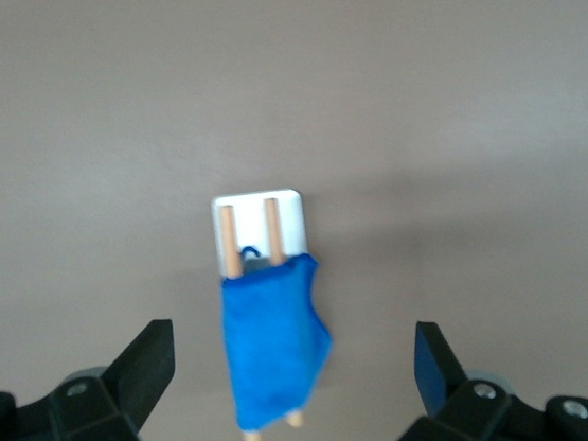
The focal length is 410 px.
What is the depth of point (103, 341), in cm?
51.3
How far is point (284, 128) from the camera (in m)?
0.517
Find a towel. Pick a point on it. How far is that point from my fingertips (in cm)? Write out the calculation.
Where the fingertips would meet: at (294, 346), depth ≈ 16.4 cm
Towel: at (278, 340), depth ≈ 40.5 cm
Forward = object depth - fingertip depth = 40.5 - 16.4 = 24.1 cm
Right of the fingertips ≈ -3.1 cm
Down from the fingertips ≈ 8.6 cm
Distance = √(forward² + right² + down²) = √(24.1² + (-3.1)² + 8.6²) = 25.8 cm
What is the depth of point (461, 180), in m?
0.533
